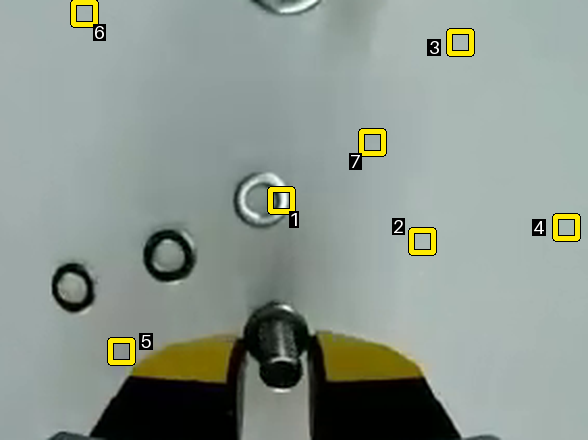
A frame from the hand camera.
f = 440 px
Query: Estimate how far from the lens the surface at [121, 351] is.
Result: approximately 0.153m
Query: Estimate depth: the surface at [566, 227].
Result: approximately 0.164m
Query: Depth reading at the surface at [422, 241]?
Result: approximately 0.160m
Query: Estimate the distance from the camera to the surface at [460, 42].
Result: approximately 0.166m
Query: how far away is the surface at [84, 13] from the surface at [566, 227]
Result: approximately 0.228m
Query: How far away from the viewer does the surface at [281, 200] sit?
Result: approximately 0.158m
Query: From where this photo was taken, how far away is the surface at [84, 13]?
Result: approximately 0.158m
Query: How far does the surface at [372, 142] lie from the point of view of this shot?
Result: approximately 0.161m
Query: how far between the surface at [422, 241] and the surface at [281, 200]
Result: approximately 0.055m
